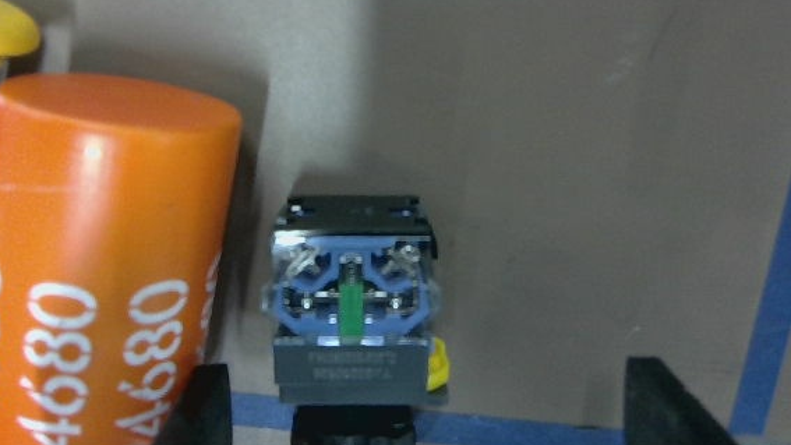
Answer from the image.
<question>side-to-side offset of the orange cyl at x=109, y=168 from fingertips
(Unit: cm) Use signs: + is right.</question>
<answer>-5.8</answer>
